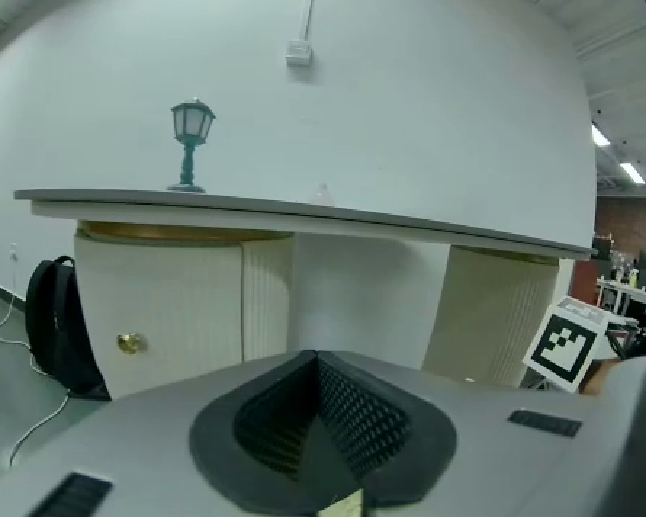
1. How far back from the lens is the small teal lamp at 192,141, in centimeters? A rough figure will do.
32 centimeters.
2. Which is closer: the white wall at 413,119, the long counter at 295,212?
The long counter.
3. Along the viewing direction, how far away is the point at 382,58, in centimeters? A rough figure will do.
64 centimeters.
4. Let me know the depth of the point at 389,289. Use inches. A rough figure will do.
32 inches.
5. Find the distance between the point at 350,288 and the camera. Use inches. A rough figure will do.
32 inches.
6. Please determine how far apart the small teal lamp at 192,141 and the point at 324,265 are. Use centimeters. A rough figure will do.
56 centimeters.
